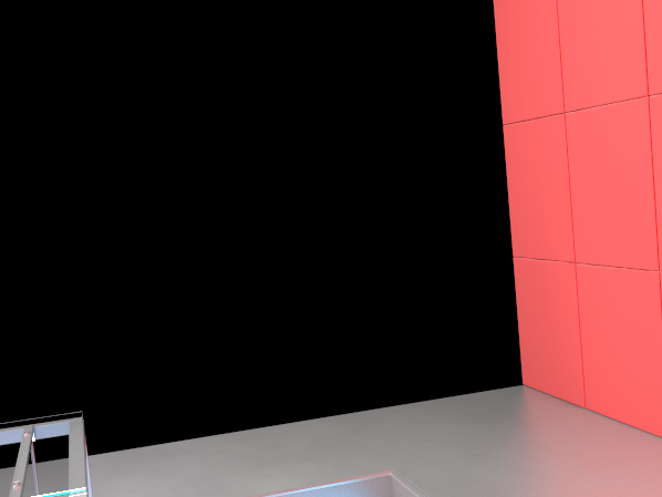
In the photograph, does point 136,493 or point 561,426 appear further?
point 561,426

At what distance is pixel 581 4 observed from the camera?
3035 mm

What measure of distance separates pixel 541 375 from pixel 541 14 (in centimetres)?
129

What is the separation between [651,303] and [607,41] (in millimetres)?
797

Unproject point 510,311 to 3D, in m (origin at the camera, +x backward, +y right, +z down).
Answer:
(-3.72, 0.69, 0.24)

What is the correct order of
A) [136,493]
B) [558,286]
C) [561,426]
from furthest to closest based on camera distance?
[558,286]
[561,426]
[136,493]

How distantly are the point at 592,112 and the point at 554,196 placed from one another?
1.30 feet

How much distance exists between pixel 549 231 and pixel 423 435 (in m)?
0.85

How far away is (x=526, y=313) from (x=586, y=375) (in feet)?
1.52

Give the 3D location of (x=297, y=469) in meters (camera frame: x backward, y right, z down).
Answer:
(-2.91, -0.10, 0.66)

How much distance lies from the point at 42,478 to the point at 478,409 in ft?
7.26

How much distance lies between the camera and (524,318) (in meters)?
3.67

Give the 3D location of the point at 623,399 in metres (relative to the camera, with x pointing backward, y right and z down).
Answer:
(-3.02, 0.92, 0.47)

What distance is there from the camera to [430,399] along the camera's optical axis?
3.65m

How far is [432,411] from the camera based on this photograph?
347 cm

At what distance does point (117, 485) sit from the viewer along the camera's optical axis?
116 inches

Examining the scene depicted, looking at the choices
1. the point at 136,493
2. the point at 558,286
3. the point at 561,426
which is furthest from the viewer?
the point at 558,286

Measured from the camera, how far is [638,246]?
2.85m

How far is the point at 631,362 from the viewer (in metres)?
2.95

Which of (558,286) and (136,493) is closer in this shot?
(136,493)

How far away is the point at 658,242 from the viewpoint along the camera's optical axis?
275 cm

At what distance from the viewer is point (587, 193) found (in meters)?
3.12
